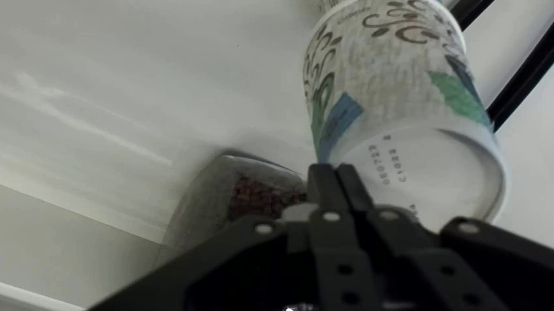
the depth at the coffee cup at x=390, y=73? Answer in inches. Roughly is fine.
7 in.
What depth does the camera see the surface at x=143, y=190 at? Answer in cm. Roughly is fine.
49 cm.
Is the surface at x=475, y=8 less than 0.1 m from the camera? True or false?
False.
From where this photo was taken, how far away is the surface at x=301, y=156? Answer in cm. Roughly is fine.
46 cm.
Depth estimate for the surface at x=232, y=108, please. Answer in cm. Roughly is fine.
42 cm.
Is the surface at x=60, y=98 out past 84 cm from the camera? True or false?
False.
